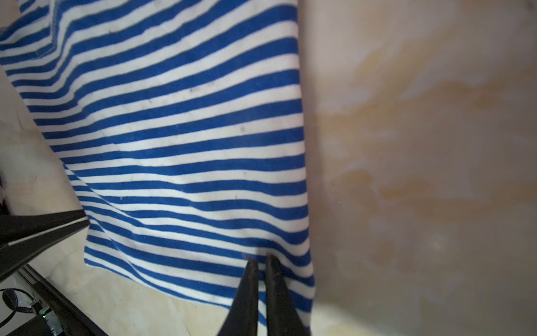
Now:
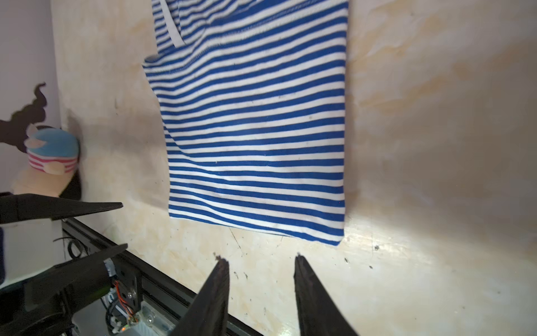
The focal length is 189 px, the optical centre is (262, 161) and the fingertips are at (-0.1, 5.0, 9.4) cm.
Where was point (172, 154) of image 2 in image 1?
[72, 179]
